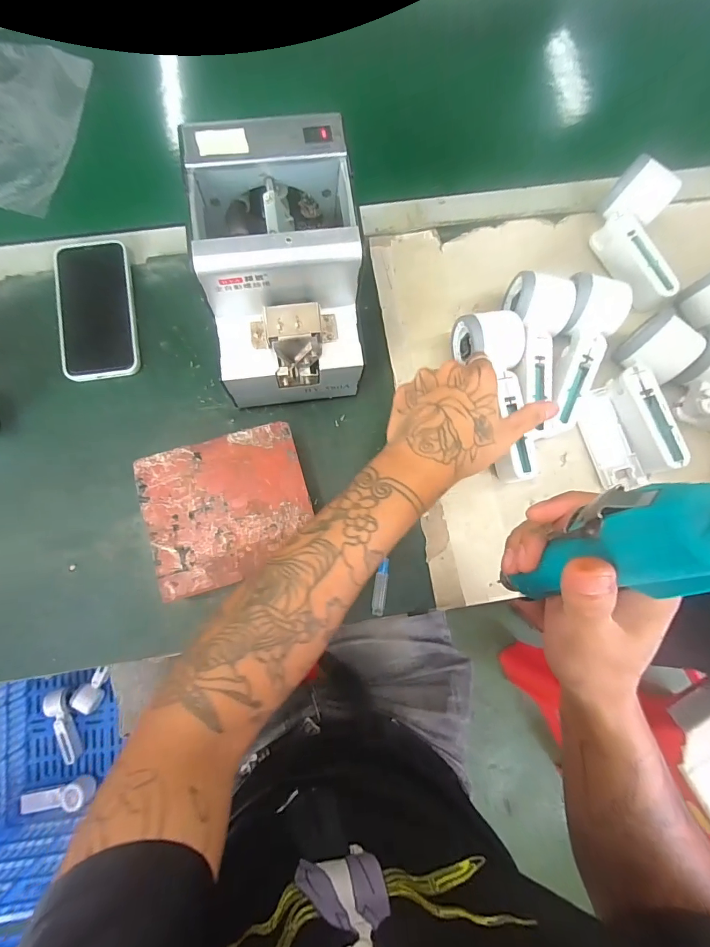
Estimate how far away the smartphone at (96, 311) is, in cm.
42.6
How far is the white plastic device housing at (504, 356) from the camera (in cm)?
40.2
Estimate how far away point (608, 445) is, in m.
0.41
